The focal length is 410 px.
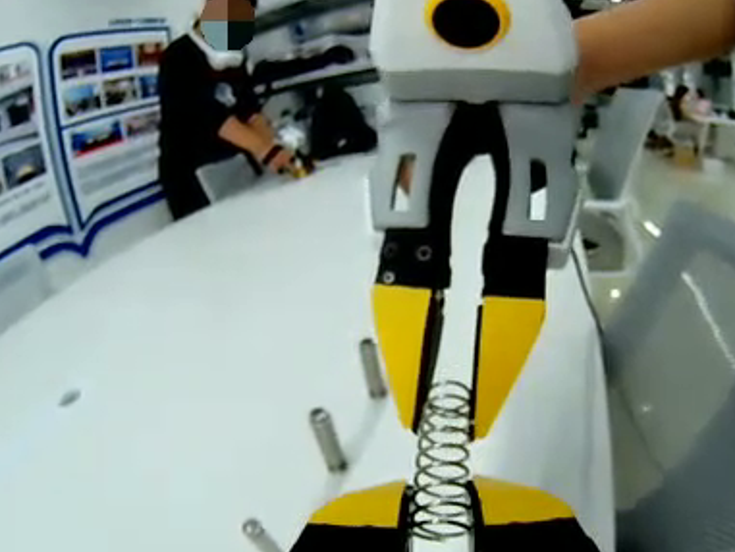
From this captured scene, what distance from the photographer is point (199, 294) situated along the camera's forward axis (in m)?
0.65

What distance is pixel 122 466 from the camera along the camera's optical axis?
0.31 m

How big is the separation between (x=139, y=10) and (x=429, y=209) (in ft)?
9.61

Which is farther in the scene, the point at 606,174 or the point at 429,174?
the point at 606,174

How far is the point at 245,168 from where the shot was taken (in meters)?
1.62

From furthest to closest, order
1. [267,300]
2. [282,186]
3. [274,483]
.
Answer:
[282,186] → [267,300] → [274,483]

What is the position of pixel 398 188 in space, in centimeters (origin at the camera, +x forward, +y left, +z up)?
(15.2, -1.1, 3.3)

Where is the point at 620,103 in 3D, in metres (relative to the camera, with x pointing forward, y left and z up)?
(1.134, -0.852, 0.620)

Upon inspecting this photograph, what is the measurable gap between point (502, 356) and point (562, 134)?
87mm

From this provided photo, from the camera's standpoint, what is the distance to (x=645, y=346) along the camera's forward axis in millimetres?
301

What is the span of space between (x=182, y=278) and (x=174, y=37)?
97.61 inches

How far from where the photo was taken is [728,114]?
3.45 metres

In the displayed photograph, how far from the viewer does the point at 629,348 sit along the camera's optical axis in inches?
12.67

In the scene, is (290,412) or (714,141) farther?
(714,141)

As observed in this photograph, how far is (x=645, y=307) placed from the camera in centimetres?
31.4

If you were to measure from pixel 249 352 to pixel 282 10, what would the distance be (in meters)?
2.72

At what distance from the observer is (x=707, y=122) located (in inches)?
136.23

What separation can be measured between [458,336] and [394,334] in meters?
0.30

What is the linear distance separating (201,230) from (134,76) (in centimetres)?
183.4

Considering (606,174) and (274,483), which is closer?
(274,483)

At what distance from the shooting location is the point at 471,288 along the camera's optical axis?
0.50m

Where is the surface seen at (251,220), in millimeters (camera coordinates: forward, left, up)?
(1036, 304, 143)

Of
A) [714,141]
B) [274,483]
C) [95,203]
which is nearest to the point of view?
[274,483]
